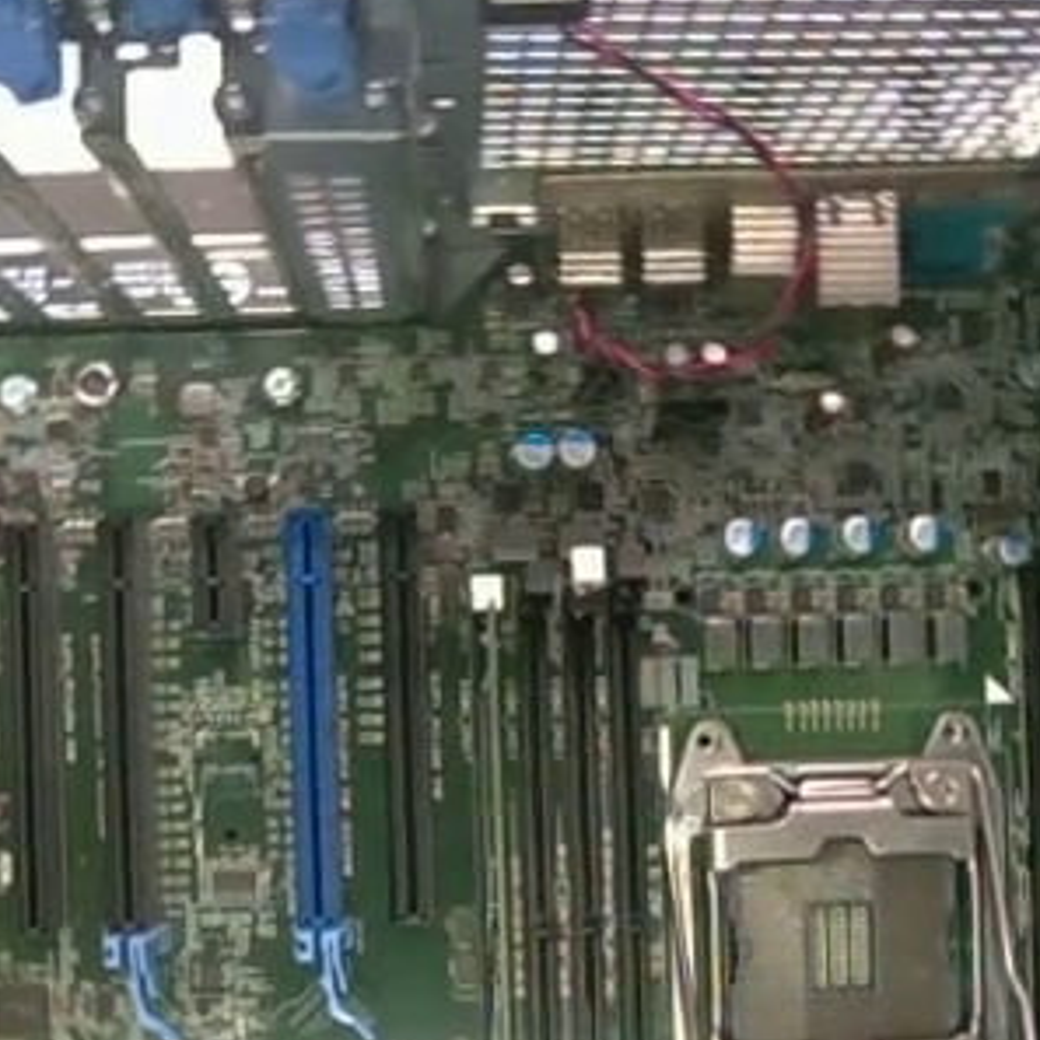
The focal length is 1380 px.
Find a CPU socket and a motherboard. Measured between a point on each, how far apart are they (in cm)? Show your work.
CPU socket: pixel (845, 982), depth ≈ 31.1 cm
Motherboard: pixel (365, 751), depth ≈ 31.0 cm
Gap in the image plane ≈ 12.0 cm
Depth gap = 31.1 − 31.0 = 0.1 cm
Straight-line distance = √(gap in the image plane² + depth gap²) = √(12.0² + 0.1²) = 12.0 cm
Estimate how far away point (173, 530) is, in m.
0.309
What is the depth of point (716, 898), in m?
0.305
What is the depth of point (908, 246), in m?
0.305
